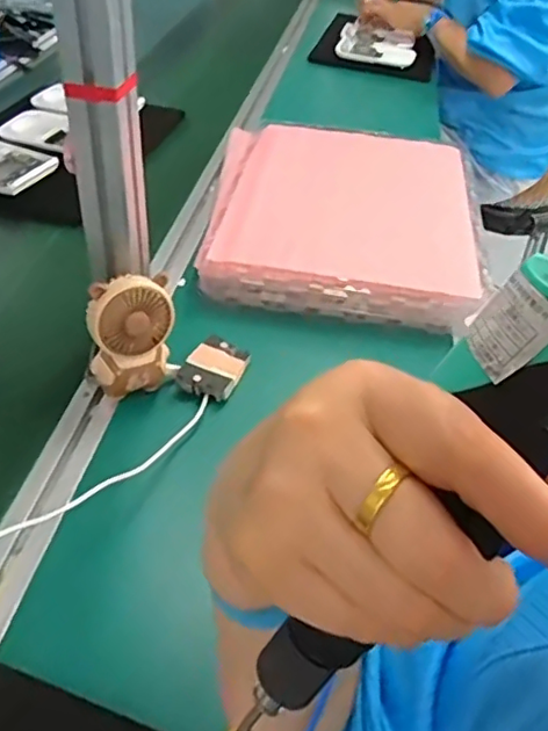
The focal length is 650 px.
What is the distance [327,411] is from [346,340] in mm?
461

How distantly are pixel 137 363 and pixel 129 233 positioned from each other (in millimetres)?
109

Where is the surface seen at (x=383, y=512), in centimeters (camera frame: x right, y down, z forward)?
(2.9, 3.7, 17.3)

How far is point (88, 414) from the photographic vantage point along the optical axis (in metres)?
0.57

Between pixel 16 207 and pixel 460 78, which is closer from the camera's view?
pixel 16 207

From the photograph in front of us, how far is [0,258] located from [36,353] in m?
0.15

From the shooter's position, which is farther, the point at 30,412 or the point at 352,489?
the point at 30,412

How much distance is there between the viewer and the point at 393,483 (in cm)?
17.5

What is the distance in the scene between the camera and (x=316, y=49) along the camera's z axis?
1.22 m

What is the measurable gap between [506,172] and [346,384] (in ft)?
3.96

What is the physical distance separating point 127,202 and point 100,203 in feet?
0.07

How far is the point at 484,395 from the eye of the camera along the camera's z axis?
0.17 metres

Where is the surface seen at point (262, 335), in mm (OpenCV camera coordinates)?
(-10, -30, 634)

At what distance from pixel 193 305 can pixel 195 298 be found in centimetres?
1.4

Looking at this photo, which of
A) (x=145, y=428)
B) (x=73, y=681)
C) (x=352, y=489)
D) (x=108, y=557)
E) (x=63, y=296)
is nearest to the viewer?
(x=352, y=489)

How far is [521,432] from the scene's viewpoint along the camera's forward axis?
172 mm

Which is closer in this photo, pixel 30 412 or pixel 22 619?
pixel 22 619

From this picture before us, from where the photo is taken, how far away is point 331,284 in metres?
0.64

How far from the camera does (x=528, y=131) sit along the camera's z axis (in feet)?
3.85

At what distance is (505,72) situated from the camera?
1048 millimetres

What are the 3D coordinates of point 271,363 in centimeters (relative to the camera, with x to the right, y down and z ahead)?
(-0.2, -0.3, 61.2)

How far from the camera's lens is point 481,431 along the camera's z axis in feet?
0.54

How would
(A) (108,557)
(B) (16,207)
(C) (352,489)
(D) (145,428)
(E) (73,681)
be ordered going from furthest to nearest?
(B) (16,207) → (D) (145,428) → (A) (108,557) → (E) (73,681) → (C) (352,489)
